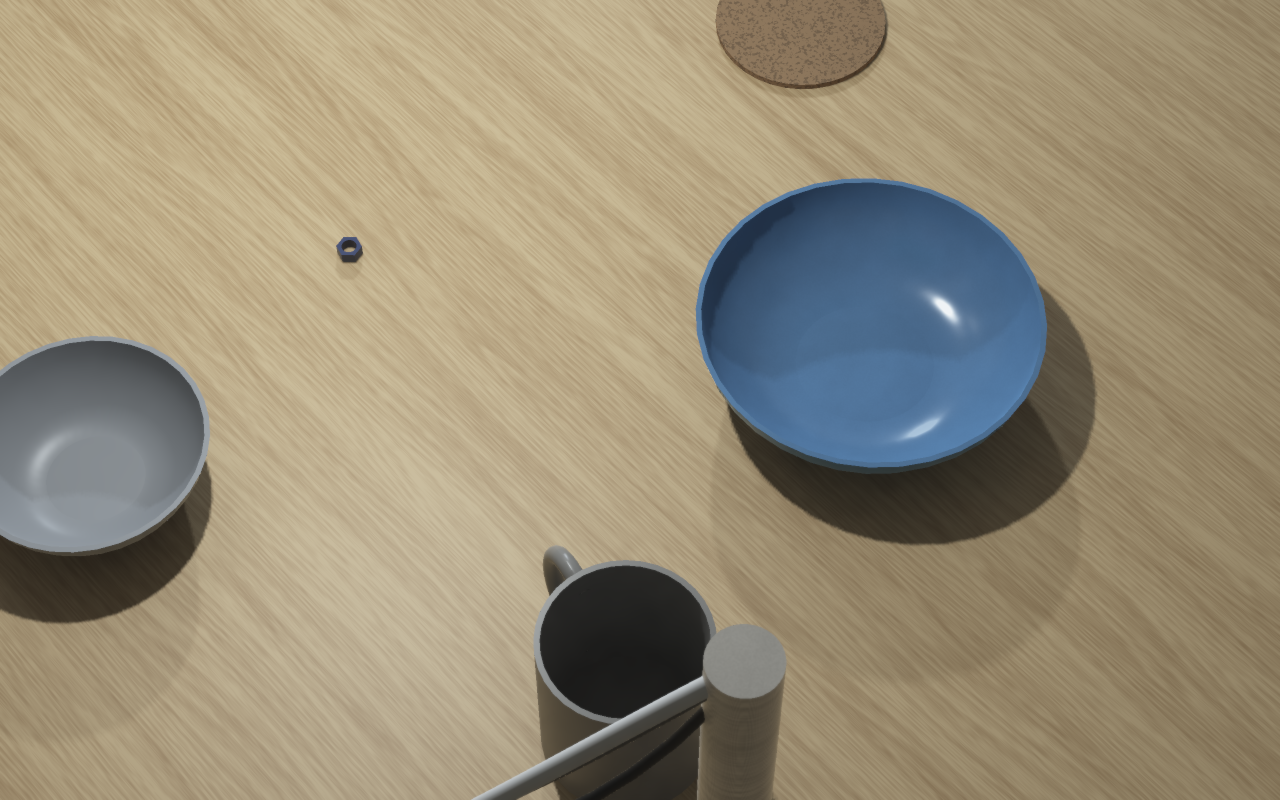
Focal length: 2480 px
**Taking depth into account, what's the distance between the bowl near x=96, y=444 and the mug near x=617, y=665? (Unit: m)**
roughly 0.31 meters

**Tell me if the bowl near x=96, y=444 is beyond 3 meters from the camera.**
no

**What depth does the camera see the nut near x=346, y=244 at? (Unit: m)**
roughly 1.42 meters

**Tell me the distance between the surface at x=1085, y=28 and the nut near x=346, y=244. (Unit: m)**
roughly 0.47 meters

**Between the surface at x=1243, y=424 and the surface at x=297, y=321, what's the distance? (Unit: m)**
roughly 0.53 meters

